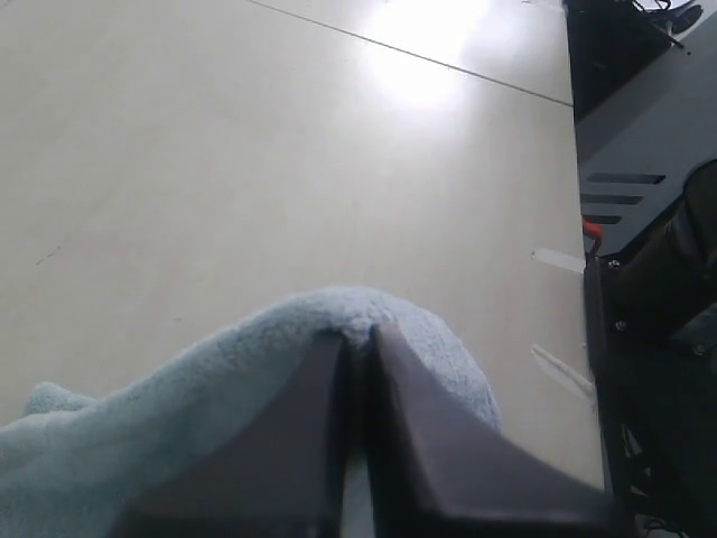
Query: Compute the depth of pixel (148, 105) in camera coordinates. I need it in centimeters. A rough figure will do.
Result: approximately 57 cm
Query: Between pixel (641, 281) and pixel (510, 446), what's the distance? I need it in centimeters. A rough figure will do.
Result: approximately 45 cm
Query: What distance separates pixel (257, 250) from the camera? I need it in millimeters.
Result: approximately 477 mm
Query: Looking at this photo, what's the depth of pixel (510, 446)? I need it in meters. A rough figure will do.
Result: approximately 0.07 m
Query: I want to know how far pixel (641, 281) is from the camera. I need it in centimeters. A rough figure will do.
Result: approximately 46 cm
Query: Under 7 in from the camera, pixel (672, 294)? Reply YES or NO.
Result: NO
